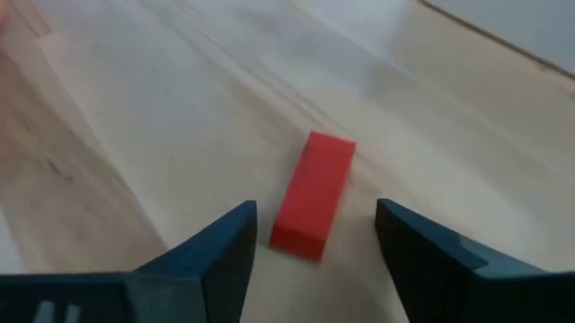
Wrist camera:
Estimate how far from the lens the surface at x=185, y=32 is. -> roughly 16.2 cm
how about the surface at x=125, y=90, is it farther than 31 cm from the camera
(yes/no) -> no
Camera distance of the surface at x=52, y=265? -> roughly 10.2 cm
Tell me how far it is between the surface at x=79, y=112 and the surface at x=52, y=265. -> roughly 7.0 cm
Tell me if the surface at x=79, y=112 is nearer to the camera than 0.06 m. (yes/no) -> no
